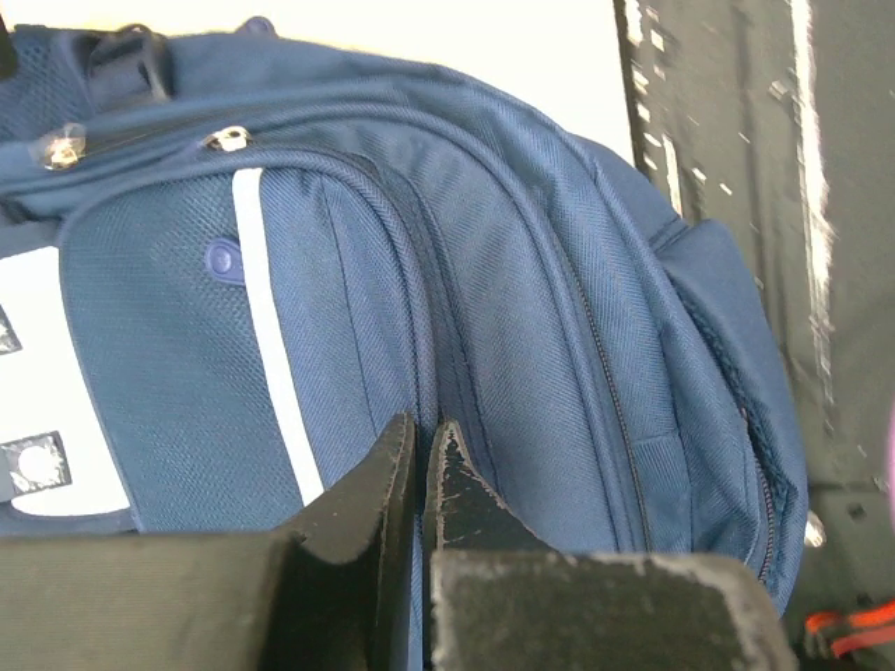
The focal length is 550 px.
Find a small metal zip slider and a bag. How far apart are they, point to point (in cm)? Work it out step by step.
Small metal zip slider: pixel (234, 139), depth ~ 16.5 cm
Bag: pixel (358, 236), depth ~ 14.9 cm
Gap across the image ~ 5.3 cm
Depth gap = 16.5 - 14.9 = 1.6 cm
Straight-line distance = sqrt(gap across the image**2 + depth gap**2) = sqrt(5.3**2 + 1.6**2) = 5.5 cm
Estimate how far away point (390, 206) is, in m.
0.147
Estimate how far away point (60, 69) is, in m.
0.201
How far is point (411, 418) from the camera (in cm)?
13.9
